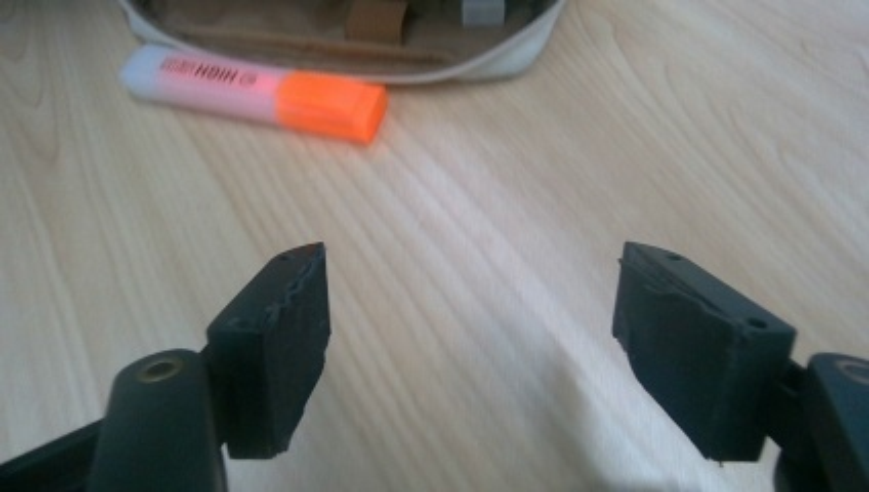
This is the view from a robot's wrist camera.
Is the width of the orange highlighter above 4 centimeters?

no

Where along the depth axis is the orange highlighter, counting from the camera?

approx. 17.3 centimeters

